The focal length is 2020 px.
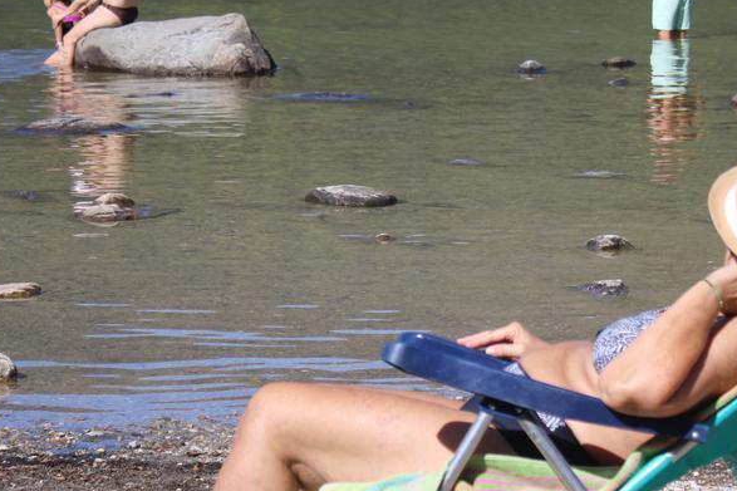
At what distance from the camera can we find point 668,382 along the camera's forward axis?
4170 mm

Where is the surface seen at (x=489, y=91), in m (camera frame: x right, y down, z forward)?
(1.06, -1.36, 17.74)

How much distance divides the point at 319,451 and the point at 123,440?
2781mm

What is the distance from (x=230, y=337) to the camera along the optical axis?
870 cm

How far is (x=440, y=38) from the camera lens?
22.8m

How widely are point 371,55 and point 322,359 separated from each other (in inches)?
511

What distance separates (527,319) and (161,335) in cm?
164

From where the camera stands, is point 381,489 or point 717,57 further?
point 717,57

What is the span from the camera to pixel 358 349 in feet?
27.9

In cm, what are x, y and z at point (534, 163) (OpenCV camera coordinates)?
(111, -55, 1356)

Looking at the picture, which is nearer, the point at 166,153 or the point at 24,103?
the point at 166,153

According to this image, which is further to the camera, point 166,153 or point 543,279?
point 166,153

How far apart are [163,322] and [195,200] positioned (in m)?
3.26

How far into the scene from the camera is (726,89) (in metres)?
18.1

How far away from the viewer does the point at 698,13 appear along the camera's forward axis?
86.7 ft

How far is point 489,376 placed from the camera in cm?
414

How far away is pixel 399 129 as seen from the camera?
50.2 ft

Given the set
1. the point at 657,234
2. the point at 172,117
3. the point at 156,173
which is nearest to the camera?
the point at 657,234

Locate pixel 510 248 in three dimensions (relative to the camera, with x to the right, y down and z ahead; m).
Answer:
(0.75, 0.01, 10.65)

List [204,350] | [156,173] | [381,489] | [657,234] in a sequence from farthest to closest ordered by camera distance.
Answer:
[156,173] → [657,234] → [204,350] → [381,489]

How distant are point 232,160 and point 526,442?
9.42 m

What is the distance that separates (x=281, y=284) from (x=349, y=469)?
533 cm

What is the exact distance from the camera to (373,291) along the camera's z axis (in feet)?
31.3
